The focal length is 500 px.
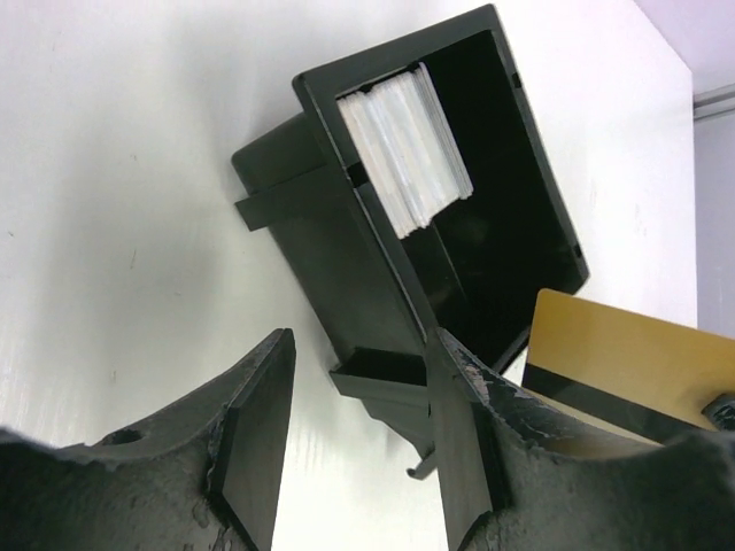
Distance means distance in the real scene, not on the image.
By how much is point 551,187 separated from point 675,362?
97 millimetres

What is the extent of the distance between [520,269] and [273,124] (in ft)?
0.490

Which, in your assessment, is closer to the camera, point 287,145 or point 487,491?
point 487,491

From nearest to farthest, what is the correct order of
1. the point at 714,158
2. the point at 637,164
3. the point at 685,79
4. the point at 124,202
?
the point at 124,202 → the point at 637,164 → the point at 685,79 → the point at 714,158

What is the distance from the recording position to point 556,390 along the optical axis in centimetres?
21.8

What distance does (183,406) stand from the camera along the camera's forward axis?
3.47 inches

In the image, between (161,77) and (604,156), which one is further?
(604,156)

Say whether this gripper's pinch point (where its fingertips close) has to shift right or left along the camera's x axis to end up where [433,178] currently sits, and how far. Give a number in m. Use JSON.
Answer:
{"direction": "right", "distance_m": 0.028}

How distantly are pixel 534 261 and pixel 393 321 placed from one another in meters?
0.112

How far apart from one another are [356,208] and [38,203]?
0.109m

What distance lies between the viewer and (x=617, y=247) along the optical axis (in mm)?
457

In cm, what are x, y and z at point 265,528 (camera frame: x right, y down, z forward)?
(-2.1, 5.3, 10.4)

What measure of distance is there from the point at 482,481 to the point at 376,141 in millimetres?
128

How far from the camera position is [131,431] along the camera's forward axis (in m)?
0.077

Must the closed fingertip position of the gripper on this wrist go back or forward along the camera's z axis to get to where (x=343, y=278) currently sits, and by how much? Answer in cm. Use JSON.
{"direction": "forward", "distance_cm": 5.0}

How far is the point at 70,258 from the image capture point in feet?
0.567

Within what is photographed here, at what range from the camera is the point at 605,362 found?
0.666ft

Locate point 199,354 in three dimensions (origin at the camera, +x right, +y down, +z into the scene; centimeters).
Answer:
(-6.8, 3.2, 20.0)

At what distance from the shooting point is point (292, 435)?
22.5 cm

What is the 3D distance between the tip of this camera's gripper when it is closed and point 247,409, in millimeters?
64

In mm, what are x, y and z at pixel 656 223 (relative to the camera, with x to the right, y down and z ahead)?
(306, -55, 523)

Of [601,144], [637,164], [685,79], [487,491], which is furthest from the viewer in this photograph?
[685,79]

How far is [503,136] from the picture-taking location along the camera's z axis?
0.239m

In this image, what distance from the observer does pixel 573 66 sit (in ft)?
1.405

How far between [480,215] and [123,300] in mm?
181

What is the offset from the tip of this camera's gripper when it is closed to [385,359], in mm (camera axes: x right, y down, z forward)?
(10, 16, 60)

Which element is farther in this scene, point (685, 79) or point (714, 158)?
point (714, 158)
